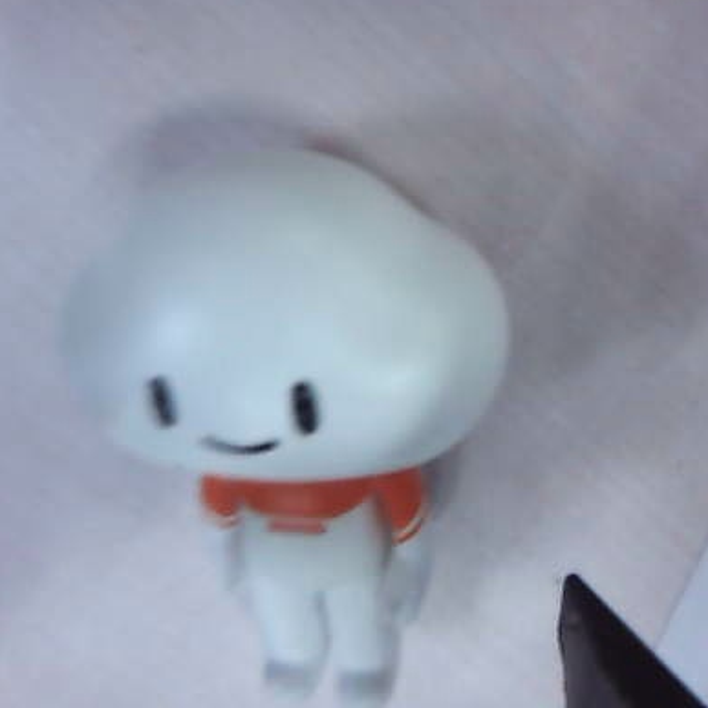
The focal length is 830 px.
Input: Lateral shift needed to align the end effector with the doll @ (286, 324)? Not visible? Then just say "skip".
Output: right: 0.2 centimetres
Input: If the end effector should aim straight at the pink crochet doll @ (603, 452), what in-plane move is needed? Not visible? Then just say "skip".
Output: skip
